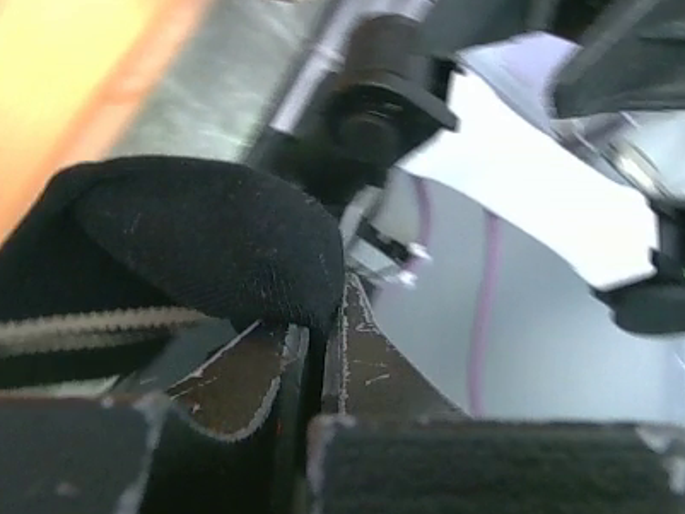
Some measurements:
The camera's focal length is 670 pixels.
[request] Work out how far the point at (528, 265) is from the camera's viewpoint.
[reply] 60.5 centimetres.
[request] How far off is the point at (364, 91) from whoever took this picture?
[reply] 36.7 centimetres.
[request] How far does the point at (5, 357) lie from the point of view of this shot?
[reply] 16.5 centimetres.
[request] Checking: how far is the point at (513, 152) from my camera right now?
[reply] 41.7 centimetres.
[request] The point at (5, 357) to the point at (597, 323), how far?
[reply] 57.2 centimetres.
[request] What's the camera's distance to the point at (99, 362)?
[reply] 16.4 centimetres.
